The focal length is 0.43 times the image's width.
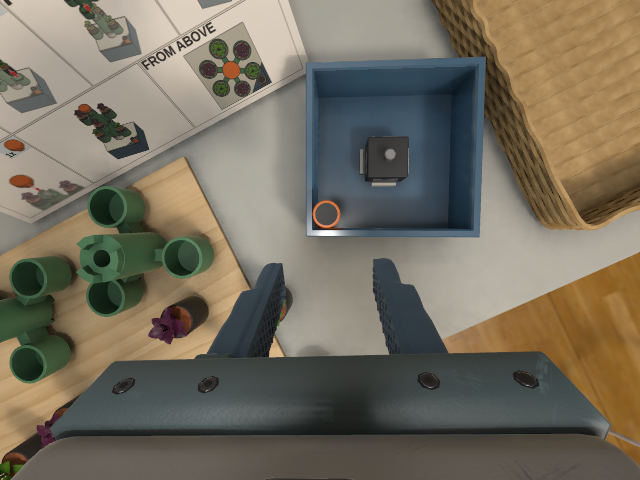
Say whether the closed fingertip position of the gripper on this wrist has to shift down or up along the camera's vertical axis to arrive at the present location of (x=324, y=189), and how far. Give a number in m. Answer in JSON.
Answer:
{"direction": "up", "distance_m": 0.082}

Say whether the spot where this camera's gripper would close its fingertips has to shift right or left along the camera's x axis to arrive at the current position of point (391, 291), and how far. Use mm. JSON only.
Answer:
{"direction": "right", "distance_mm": 26}

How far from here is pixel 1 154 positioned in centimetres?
30.8

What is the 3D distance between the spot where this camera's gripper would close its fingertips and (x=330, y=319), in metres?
0.228

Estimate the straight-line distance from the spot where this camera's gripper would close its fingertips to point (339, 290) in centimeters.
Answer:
21.5

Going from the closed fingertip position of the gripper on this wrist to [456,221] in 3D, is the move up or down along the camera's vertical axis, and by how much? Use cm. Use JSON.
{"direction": "up", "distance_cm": 4.1}

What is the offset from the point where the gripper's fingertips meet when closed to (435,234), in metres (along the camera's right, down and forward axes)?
(0.110, -0.026, 0.124)

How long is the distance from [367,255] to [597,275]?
1.230 metres

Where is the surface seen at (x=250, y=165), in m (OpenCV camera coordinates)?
(-0.089, -0.095, 0.370)

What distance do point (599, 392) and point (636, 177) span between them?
124.4 cm

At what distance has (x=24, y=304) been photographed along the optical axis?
1.154 feet

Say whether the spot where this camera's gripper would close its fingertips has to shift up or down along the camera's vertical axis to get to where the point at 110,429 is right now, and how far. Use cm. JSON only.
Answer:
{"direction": "down", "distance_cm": 1.8}

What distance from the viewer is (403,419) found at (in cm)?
5.7

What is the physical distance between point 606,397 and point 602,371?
10.4cm

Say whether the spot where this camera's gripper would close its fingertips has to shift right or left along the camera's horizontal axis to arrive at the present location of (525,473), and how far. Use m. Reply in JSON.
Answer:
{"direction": "right", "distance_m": 0.028}

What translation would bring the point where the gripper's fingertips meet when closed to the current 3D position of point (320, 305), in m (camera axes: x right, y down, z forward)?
(-0.004, 0.064, 0.212)

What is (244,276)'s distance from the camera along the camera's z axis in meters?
0.371

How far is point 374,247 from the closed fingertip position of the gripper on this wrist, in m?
0.213

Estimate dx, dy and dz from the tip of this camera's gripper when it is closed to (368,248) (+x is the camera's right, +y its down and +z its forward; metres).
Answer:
(0.057, -0.010, 0.204)

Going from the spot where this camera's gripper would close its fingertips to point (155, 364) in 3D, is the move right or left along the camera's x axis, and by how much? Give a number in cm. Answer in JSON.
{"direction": "left", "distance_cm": 4.7}
